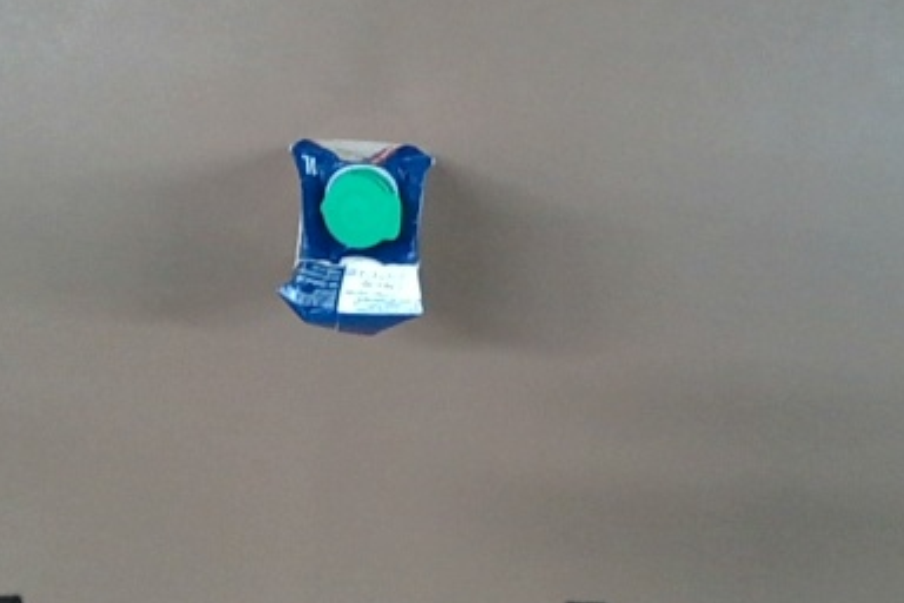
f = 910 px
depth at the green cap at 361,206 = 373 millimetres.
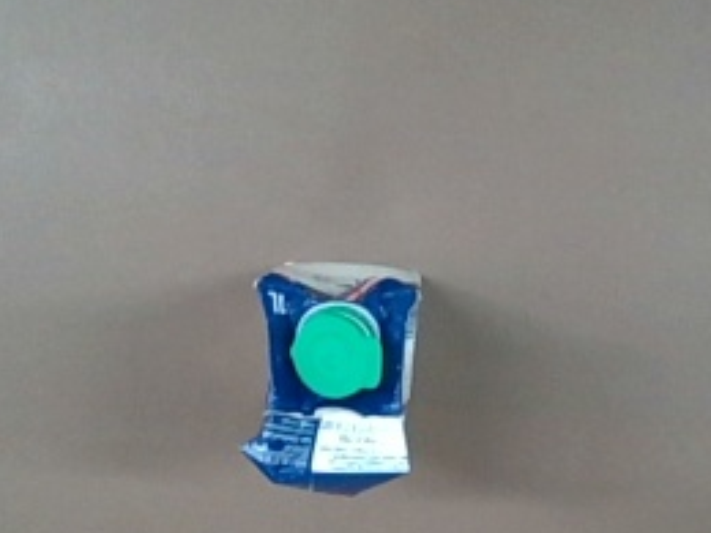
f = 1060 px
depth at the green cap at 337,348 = 378 millimetres.
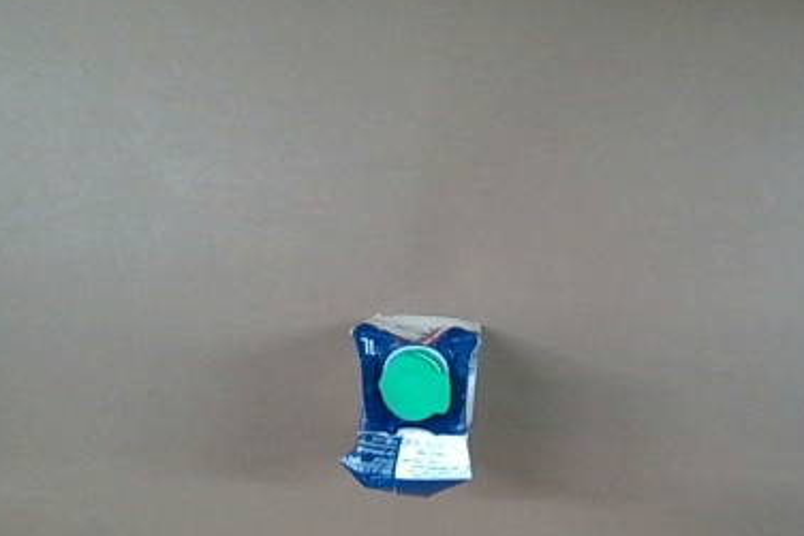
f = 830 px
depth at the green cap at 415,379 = 378 millimetres.
